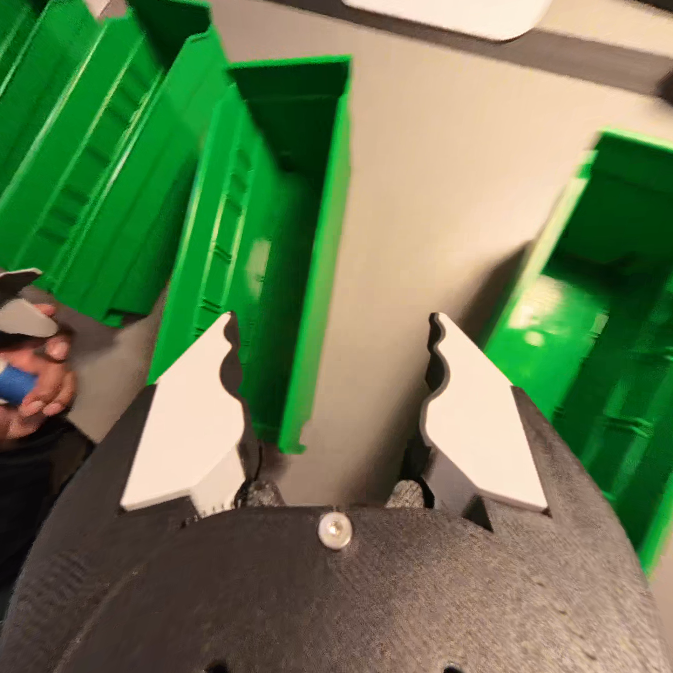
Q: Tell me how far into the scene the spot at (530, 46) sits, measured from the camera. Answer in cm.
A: 28.9 centimetres
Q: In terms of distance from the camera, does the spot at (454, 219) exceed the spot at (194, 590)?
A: Yep
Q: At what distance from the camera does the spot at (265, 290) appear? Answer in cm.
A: 29.6 centimetres
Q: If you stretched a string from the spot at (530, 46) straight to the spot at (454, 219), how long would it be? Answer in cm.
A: 20.2 centimetres
